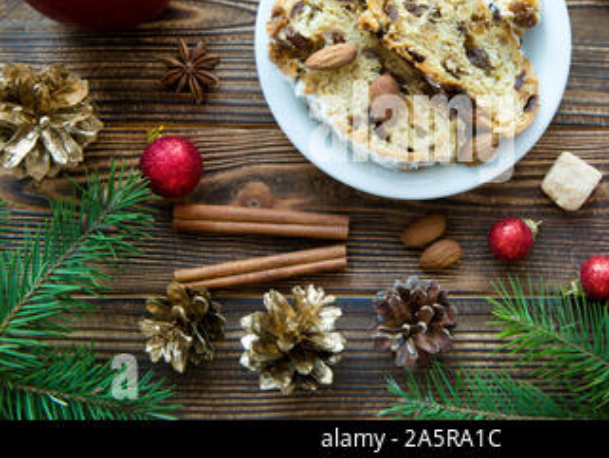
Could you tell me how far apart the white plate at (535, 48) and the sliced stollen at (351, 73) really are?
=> I get 84 millimetres.
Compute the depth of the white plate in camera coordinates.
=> The depth is 528 millimetres.
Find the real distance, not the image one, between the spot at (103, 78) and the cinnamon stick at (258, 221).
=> Looks like 99 millimetres.
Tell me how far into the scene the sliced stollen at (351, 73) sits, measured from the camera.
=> About 518 millimetres from the camera.
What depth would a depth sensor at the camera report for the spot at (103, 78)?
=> It's roughly 544 millimetres from the lens.
